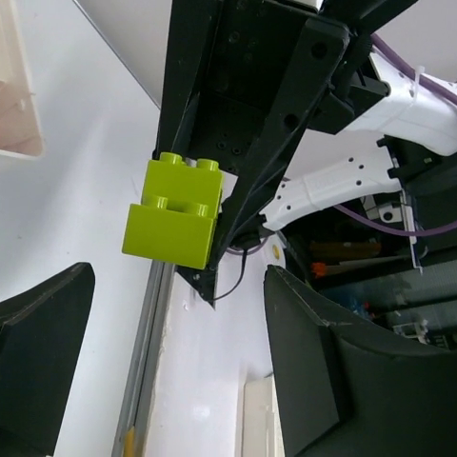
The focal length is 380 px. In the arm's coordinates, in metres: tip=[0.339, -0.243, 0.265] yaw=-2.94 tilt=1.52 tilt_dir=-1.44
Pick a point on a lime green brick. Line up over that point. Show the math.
Lime green brick: at (171, 226)
Going straight down, the gripper lands at: (172, 273)
Error right in the picture ≈ -0.014 m
Error up in the picture ≈ 0.011 m
Picture right, in the arm's axes = (cos(yaw), sin(yaw)) = (cos(-2.94), sin(-2.94)) = (-0.980, -0.200)
Picture up, in the arm's axes = (-sin(yaw), cos(yaw)) = (0.200, -0.980)
Move = error right · picture right + error up · picture up = -0.014 · (-0.980, -0.200) + 0.011 · (0.200, -0.980) = (0.016, -0.008) m
New position = tip + move = (0.339, -0.243) + (0.016, -0.008) = (0.355, -0.251) m
Length of the move = √(0.016² + (-0.008)²) = 0.018 m
Lined up before the move (within 0.02 m)? 0.018 < 0.02, so yes
